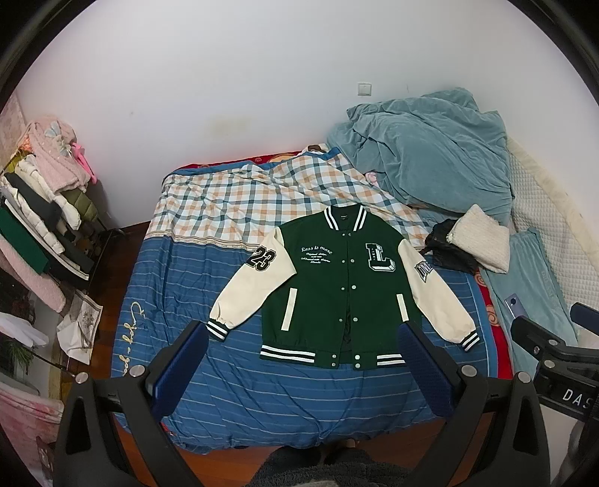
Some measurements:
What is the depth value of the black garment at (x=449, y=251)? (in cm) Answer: The black garment at (x=449, y=251) sits about 75.2 cm away.
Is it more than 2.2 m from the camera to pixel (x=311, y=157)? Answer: No
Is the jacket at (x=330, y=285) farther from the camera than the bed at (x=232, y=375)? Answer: Yes
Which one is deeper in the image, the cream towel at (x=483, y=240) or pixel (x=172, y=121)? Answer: Pixel (x=172, y=121) is more distant.
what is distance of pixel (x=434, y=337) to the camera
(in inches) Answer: I'd say 24.3 in.
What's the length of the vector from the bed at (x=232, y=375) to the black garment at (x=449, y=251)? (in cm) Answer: Just about 87.1 cm.
